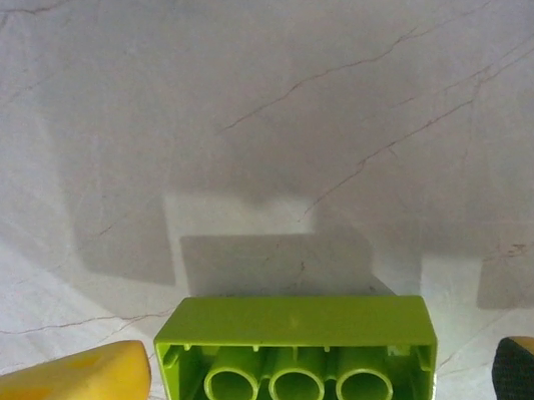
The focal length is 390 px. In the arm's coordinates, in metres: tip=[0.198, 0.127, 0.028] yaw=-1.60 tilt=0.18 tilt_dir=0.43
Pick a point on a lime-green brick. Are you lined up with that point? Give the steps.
Lime-green brick: at (299, 376)
Going straight down, the gripper lands at: (322, 360)
Gap right in the image ≈ -0.006 m
Gap up in the image ≈ -0.007 m
Image right, in the arm's axes = (cos(yaw), sin(yaw)) = (cos(-1.60), sin(-1.60)) = (-0.029, -1.000)
Image up, in the arm's axes = (-sin(yaw), cos(yaw)) = (1.000, -0.029)
Move = gap right · image right + gap up · image up = -0.006 · (-0.029, -1.000) + (-0.007) · (1.000, -0.029) = (-0.007, 0.006) m
New position = tip + move = (0.198, 0.127) + (-0.007, 0.006) = (0.191, 0.133) m
Length of the move = √((-0.007)² + 0.006²) = 0.009 m
Lined up (within 0.02 m)? 0.009 < 0.02, so yes
